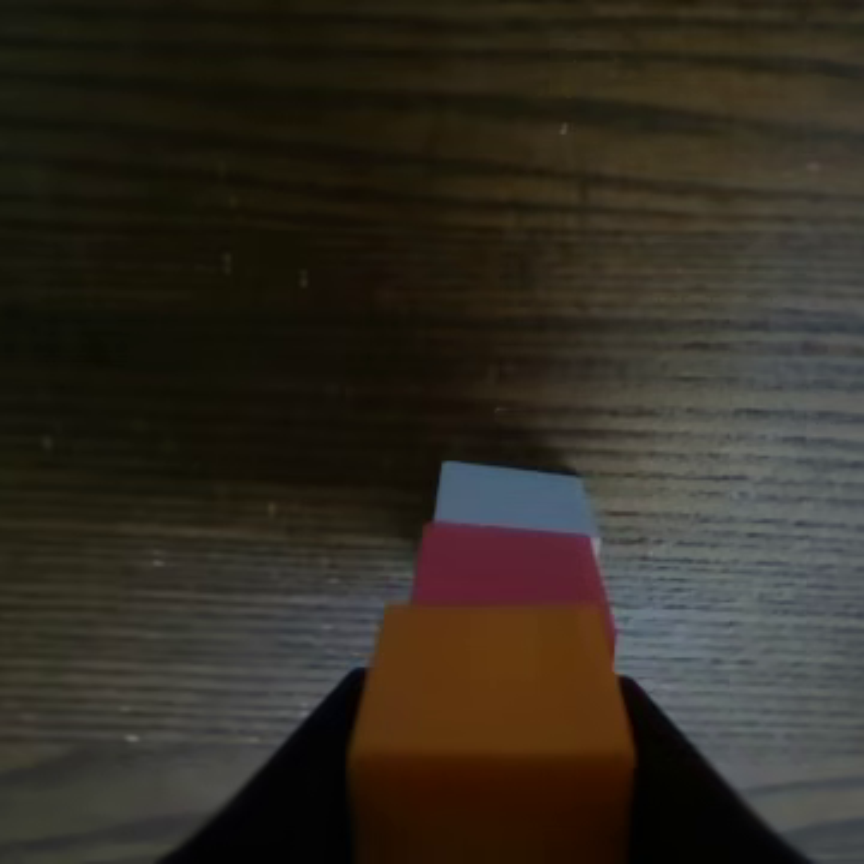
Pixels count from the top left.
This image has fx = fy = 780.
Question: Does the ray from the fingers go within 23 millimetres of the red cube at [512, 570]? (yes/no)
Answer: Yes

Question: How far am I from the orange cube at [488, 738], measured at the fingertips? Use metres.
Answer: I estimate 0.023 metres.

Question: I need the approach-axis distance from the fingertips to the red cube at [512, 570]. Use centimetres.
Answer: Roughly 1.8 centimetres ahead of the tips.

